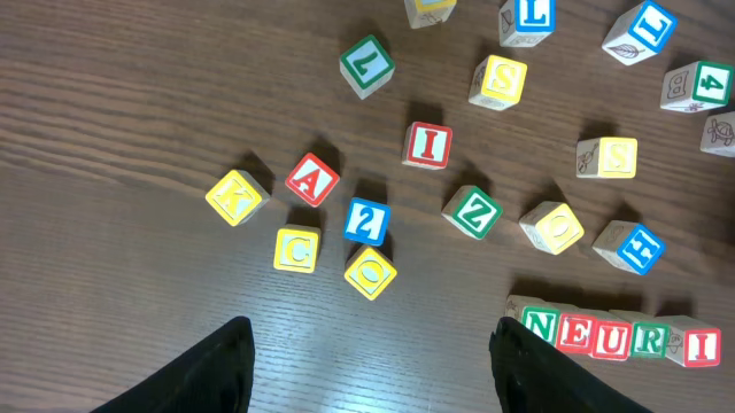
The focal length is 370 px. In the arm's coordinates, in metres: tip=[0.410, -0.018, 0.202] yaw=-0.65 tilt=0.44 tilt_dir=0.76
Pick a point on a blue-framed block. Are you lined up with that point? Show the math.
Blue-framed block: at (361, 236)
Going straight down, the gripper lands at: (348, 241)
Error right in the picture ≈ 0.008 m
Error up in the picture ≈ 0.007 m
Picture right, in the arm's axes = (cos(yaw), sin(yaw)) = (cos(-0.65), sin(-0.65)) = (0.796, -0.605)
Picture up, in the arm's axes = (-sin(yaw), cos(yaw)) = (0.605, 0.796)
Move = error right · picture right + error up · picture up = 0.008 · (0.796, -0.605) + 0.007 · (0.605, 0.796) = (0.011, 0.001) m
New position = tip + move = (0.410, -0.018) + (0.011, 0.001) = (0.421, -0.017) m
Length of the move = √(0.011² + 0.001²) = 0.011 m
Lined up (within 0.02 m)? 0.011 < 0.02, so yes
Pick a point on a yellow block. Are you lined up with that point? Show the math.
Yellow block: at (371, 273)
Going straight down, the gripper lands at: (348, 241)
Error right in the picture ≈ 0.016 m
Error up in the picture ≈ -0.021 m
Picture right, in the arm's axes = (cos(yaw), sin(yaw)) = (cos(-0.65), sin(-0.65)) = (0.796, -0.605)
Picture up, in the arm's axes = (-sin(yaw), cos(yaw)) = (0.605, 0.796)
Move = error right · picture right + error up · picture up = 0.016 · (0.796, -0.605) + (-0.021) · (0.605, 0.796) = (0.000, -0.026) m
New position = tip + move = (0.410, -0.018) + (0.000, -0.026) = (0.410, -0.044) m
Length of the move = √(0.000² + (-0.026)²) = 0.026 m
Lined up (within 0.02 m)? 0.026 ≥ 0.02, so no
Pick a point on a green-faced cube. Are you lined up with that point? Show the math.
Green-faced cube: at (473, 211)
Going straight down, the gripper lands at: (348, 241)
Error right in the picture ≈ 0.091 m
Error up in the picture ≈ 0.027 m
Picture right, in the arm's axes = (cos(yaw), sin(yaw)) = (cos(-0.65), sin(-0.65)) = (0.796, -0.605)
Picture up, in the arm's axes = (-sin(yaw), cos(yaw)) = (0.605, 0.796)
Move = error right · picture right + error up · picture up = 0.091 · (0.796, -0.605) + 0.027 · (0.605, 0.796) = (0.089, -0.034) m
New position = tip + move = (0.410, -0.018) + (0.089, -0.034) = (0.499, -0.052) m
Length of the move = √(0.089² + (-0.034)²) = 0.095 m
Lined up (within 0.02 m)? 0.095 ≥ 0.02, so no
